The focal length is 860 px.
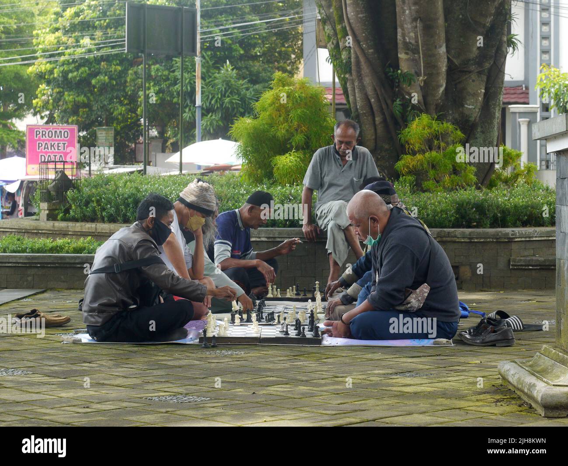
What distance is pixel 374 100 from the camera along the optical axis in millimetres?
13508

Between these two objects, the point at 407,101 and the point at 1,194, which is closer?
the point at 407,101

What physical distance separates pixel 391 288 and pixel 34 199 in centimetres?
1157

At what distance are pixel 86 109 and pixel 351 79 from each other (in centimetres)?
3120

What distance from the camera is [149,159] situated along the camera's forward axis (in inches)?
1923

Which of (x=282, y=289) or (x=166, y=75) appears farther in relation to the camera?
(x=166, y=75)

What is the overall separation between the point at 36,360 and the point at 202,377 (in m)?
1.55

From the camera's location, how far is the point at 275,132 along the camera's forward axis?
14.3m

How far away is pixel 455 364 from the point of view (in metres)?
6.21

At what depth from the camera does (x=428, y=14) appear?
1283cm

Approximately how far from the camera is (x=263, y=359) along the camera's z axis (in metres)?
6.46

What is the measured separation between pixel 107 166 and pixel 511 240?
29122mm

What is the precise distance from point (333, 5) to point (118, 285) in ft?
27.2

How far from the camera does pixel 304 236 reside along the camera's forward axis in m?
11.1

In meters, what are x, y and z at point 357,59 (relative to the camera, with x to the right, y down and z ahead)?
(1.17, -2.74, 13.61)

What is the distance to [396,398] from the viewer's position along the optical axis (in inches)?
197

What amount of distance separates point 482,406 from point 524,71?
28.2m

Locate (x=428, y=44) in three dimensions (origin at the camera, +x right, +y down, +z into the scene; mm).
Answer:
(2205, -2861, 13070)

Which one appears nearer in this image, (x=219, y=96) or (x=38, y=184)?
(x=38, y=184)

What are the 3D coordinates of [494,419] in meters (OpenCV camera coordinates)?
(1.09, 0.96, 4.42)

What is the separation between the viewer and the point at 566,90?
86.2 feet
